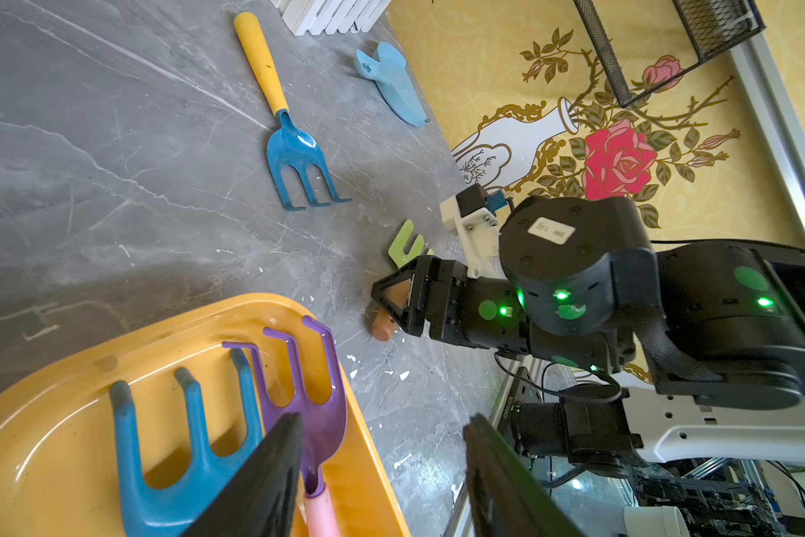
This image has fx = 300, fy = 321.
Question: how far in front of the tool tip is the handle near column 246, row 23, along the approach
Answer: 0.319m

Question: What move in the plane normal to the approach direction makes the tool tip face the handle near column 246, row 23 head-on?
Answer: Left: 0.137m / up: 0.153m

